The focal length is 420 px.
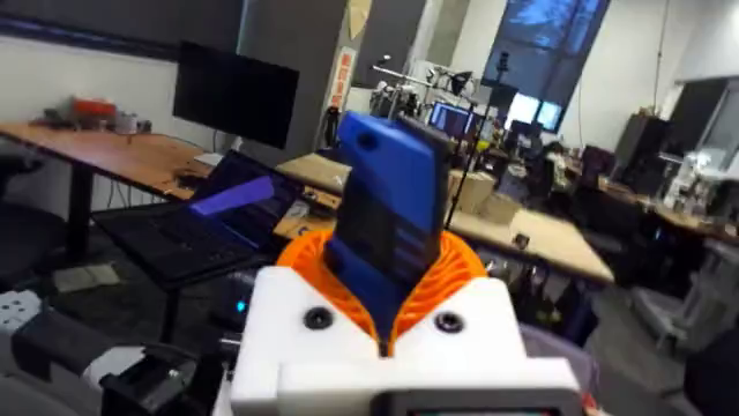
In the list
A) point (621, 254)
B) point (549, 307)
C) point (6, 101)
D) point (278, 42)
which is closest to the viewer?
point (6, 101)

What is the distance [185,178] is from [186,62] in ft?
1.995

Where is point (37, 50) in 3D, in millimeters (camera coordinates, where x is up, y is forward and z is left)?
(620, 1718, 1376)

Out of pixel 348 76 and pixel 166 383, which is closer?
pixel 166 383

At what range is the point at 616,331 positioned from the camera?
3.036 m

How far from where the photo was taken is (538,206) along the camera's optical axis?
5328mm

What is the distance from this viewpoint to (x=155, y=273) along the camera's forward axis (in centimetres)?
83.6

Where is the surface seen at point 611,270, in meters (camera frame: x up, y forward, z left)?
(-0.661, 4.038, -2.266)

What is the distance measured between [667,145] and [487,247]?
15.511 feet

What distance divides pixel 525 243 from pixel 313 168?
1137 mm

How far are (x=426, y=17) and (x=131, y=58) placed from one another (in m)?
4.034

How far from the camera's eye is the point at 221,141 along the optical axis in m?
2.679

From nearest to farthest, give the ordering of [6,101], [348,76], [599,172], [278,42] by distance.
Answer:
1. [6,101]
2. [278,42]
3. [348,76]
4. [599,172]

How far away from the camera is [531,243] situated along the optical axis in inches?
84.31

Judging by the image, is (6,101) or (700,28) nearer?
(6,101)

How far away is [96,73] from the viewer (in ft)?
6.479

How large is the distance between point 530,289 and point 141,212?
89.02 inches

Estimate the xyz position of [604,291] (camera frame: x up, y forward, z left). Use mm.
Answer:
(-796, 3737, -2036)

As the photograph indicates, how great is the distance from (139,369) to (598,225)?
15.579 ft

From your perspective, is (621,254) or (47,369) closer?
(47,369)

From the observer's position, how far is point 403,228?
0.165m

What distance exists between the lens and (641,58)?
5786 mm

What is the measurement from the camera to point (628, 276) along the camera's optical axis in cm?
403.3
